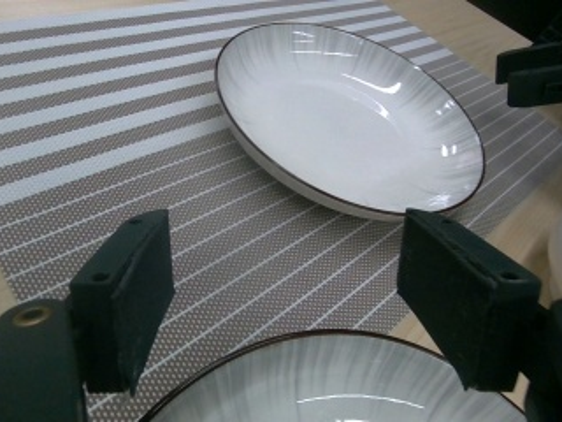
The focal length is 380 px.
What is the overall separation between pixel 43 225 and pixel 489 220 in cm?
26.9

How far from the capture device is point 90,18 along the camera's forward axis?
0.886ft

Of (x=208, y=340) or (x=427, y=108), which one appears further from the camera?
(x=427, y=108)

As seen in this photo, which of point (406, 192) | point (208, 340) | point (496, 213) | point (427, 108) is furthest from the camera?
point (427, 108)

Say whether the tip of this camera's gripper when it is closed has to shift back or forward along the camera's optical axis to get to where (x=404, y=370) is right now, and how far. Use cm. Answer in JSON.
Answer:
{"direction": "forward", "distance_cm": 2.9}

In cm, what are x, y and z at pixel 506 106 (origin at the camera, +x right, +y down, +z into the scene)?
(21.7, -10.1, 38.4)

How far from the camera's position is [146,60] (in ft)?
0.85

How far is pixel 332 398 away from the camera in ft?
0.46

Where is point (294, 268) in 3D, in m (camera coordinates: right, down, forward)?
(0.006, 0.029, 0.195)

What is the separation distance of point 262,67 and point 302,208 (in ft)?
0.39

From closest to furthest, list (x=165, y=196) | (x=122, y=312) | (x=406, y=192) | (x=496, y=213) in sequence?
1. (x=122, y=312)
2. (x=165, y=196)
3. (x=406, y=192)
4. (x=496, y=213)

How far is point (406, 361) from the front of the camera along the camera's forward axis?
142 mm

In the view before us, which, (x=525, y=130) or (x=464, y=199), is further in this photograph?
(x=525, y=130)

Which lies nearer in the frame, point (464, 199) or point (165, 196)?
point (165, 196)

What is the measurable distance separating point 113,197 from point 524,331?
174 mm

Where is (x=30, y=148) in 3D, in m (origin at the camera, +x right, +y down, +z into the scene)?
(-0.130, -0.032, 0.187)

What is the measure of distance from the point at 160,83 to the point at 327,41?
13.5cm

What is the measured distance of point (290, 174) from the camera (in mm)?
189

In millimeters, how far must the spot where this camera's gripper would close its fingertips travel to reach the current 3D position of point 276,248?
86

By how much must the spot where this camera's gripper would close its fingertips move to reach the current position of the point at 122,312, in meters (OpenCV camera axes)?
(-0.030, 0.011, -0.046)

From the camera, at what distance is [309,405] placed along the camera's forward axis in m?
0.14

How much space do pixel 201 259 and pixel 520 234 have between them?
0.22 m

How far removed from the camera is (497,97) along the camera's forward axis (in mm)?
392

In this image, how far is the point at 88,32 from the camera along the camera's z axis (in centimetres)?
26.0

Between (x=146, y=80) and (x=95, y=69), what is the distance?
3.3 cm

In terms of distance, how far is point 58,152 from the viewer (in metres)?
0.19

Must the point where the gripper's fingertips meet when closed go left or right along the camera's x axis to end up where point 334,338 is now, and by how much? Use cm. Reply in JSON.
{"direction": "right", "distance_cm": 1.8}
